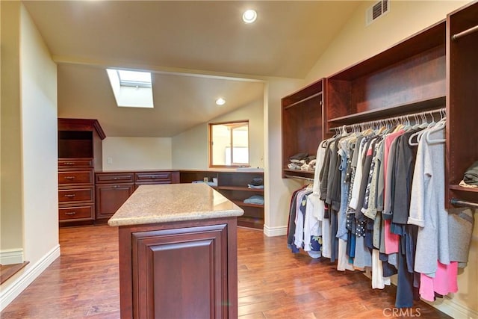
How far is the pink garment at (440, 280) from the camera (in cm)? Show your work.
Edges: (420, 298), (457, 262)
True size ≈ 31.4 cm
Apparent size = √((457 - 420)² + (298 - 262)²) = 52 px
Focal length ≈ 240 px
Depth = focal length · true size / apparent size = 240 · 31.4 / 52 = 144.9 cm
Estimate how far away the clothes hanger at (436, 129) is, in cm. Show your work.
Edges: (443, 118), (443, 143)
True size ≈ 14.8 cm
Apparent size = 143 - 118 = 25 px
Depth = focal length · true size / apparent size = 240 · 14.8 / 25 = 142.1 cm
